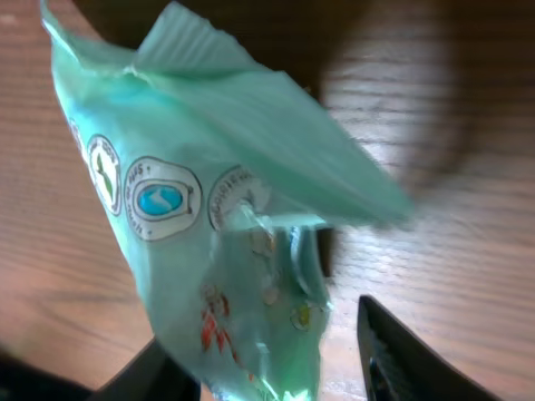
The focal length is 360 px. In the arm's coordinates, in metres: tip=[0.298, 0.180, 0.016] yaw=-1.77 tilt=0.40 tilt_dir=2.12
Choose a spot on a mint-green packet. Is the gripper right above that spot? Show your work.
Mint-green packet: pixel (229, 170)
Spot straight below the gripper: (267, 331)
Offset right in the image ≈ -0.004 m
Offset up in the image ≈ 0.055 m
Image right, in the arm's axes = (cos(yaw), sin(yaw)) = (cos(-1.77), sin(-1.77)) = (-0.198, -0.980)
Image up, in the arm's axes = (-sin(yaw), cos(yaw)) = (0.980, -0.198)
Move = offset right · image right + offset up · image up = -0.004 · (-0.198, -0.980) + 0.055 · (0.980, -0.198) = (0.055, -0.007) m
Target = tip + move = (0.298, 0.180) + (0.055, -0.007) = (0.353, 0.173) m
Distance to move = √(0.055² + (-0.007)²) = 0.055 m
Lined up (within 0.02 m)? 0.055 ≥ 0.02, so no
